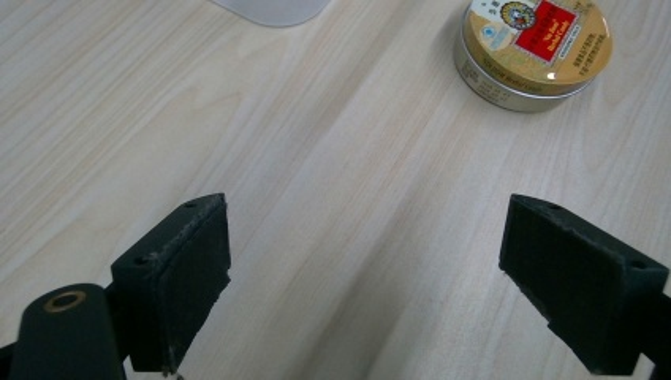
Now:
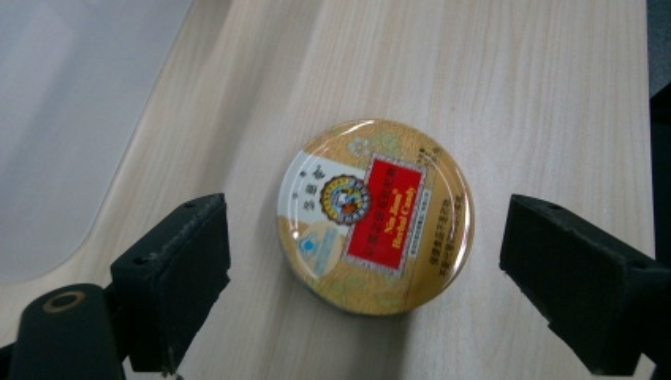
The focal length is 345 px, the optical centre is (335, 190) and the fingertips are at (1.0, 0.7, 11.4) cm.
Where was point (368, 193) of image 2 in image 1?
[535, 16]
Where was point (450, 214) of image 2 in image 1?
[593, 43]
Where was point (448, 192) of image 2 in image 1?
[594, 30]
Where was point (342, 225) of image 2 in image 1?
[514, 28]
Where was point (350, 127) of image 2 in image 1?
out of view
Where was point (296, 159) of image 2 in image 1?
out of view
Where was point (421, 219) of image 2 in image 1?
[571, 40]
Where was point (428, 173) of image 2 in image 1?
[580, 16]
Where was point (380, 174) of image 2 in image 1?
[545, 9]
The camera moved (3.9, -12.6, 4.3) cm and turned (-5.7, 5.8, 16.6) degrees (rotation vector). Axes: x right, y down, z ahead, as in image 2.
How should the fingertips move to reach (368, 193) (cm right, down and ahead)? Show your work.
In image 1: (535, 16)
Lens distortion: small
With the camera's turn undone = (535, 16) rotated by (5.7, -5.8, -16.6) degrees = (440, -67)
Shift in y = -67 - 193 = -260 px
Pixels from centre = -67 - 190 = -257 px
Depth = (focal length * move down - pixels from centre * move ahead) / shift = (345 * (-12.6) - (-257) * 4.3) / (-260) = (-4347 - (-1105.1)) / (-260) = -3241.9 / (-260) = 12.5 cm
Right of the camera = (x - centre x) * depth / focal length = (368 - 335) * 12.5 / 345 = 1.2 cm
Down from the camera = (y - centre y) * depth / focal length = (193 - 190) * 12.5 / 345 = 0.1 cm
From the fingertips = (right, down, depth) - fingertips = (1.2, 0.1, 12.5) - (1.0, 0.7, 11.4) = (0.2, -0.6, 1.1) cm
Between the fingers? maybe
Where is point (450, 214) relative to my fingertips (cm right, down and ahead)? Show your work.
In image 1: (593, 43)
Lens distortion: small
With the camera's turn undone = (593, 43) rotated by (5.7, -5.8, -16.6) degrees = (500, -52)
Shift in y = -52 - 214 = -266 px
Pixels from centre = -52 - 190 = -242 px
Depth = (focal length * move down - pixels from centre * move ahead) / shift = (345 * (-12.6) - (-242) * 4.3) / (-266) = (-4347 - (-1040.6)) / (-266) = -3306.4 / (-266) = 12.4 cm
Right of the camera = (x - centre x) * depth / focal length = (450 - 335) * 12.4 / 345 = 4.1 cm
Down from the camera = (y - centre y) * depth / focal length = (214 - 190) * 12.4 / 345 = 0.9 cm
From the fingertips = (right, down, depth) - fingertips = (4.1, 0.9, 12.4) - (1.0, 0.7, 11.4) = (3.1, 0.2, 1.0) cm
Between the fingers? maybe
